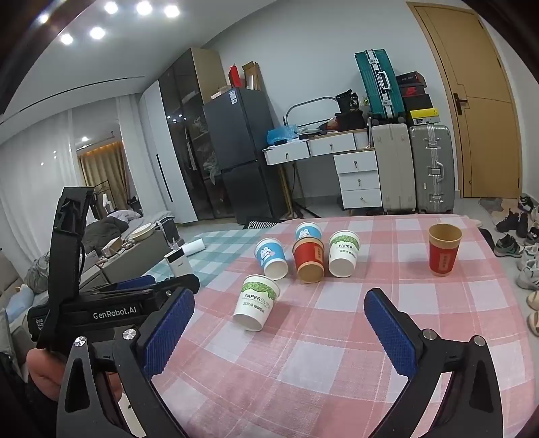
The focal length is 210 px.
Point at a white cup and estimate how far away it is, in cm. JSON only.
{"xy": [259, 294], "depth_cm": 33.7}
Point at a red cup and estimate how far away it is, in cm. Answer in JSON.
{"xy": [446, 248], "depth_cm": 27.5}
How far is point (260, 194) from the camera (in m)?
2.11
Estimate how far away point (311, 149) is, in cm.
167.2
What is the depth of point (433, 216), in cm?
52.0
